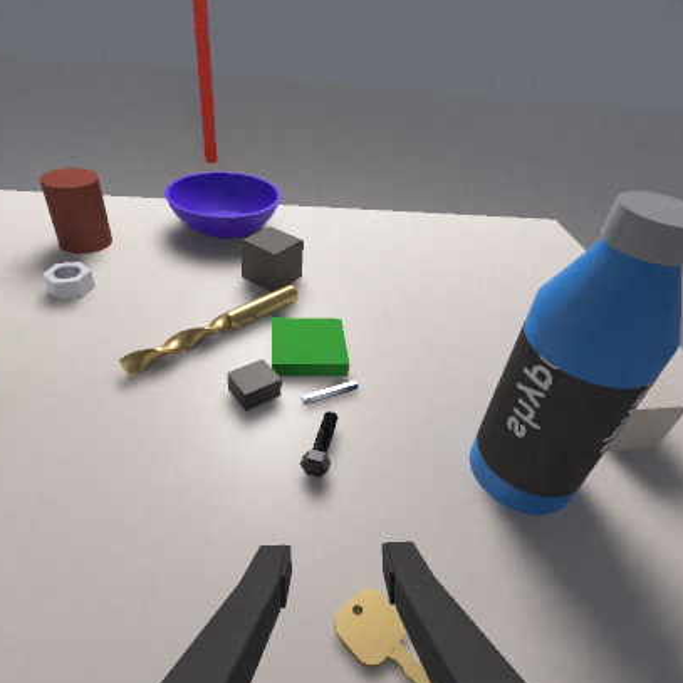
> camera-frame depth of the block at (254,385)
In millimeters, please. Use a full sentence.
The block at (254,385) is at a depth of 263 mm.
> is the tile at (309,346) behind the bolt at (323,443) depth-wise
yes
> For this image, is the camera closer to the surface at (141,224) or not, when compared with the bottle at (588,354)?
no
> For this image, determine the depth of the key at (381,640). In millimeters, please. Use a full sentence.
The key at (381,640) lies at roughly 177 mm from the camera.
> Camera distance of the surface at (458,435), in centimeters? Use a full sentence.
The surface at (458,435) appears at a camera distance of 26.6 cm.
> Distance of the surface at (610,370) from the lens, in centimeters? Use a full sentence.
The camera sees the surface at (610,370) at a depth of 17.4 cm.
